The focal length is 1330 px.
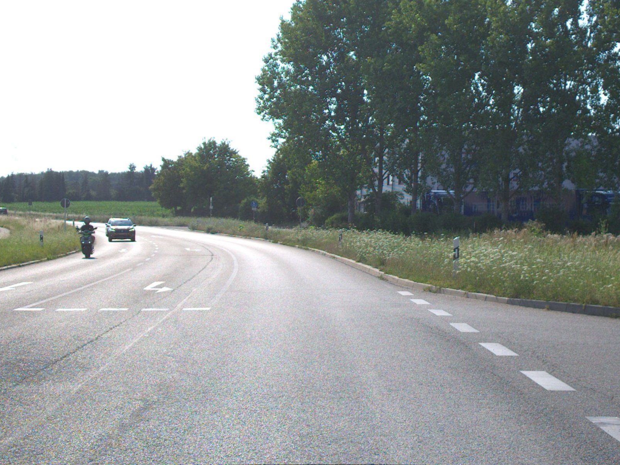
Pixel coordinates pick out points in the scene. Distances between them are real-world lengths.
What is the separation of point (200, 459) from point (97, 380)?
432cm

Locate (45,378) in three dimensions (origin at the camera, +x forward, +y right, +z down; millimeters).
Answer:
(12886, -2561, 1405)

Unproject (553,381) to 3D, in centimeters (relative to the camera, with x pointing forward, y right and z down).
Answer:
(1263, 232, 140)

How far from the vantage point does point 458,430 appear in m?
9.79

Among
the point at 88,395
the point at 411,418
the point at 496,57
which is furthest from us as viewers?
the point at 496,57

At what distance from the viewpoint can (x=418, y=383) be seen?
12450 millimetres

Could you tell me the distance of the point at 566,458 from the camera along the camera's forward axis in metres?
8.60

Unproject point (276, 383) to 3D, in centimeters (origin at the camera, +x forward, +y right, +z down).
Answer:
(1242, -32, 141)

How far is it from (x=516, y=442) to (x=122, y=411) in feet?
10.7

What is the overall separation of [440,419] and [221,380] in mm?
3043

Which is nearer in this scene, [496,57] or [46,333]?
[46,333]

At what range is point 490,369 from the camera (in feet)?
44.5

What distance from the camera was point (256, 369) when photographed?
44.9 feet

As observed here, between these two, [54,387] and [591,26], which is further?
[591,26]

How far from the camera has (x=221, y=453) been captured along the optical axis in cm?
879

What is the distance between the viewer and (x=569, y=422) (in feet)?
33.2

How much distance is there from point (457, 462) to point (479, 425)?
5.39 ft

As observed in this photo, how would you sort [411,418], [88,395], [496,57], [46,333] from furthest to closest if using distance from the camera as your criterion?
[496,57] → [46,333] → [88,395] → [411,418]

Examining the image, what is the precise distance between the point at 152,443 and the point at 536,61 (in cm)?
6757

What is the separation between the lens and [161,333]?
18033 millimetres

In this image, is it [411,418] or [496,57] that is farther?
[496,57]

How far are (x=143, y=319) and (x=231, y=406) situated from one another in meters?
9.58

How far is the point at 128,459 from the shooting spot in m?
8.51
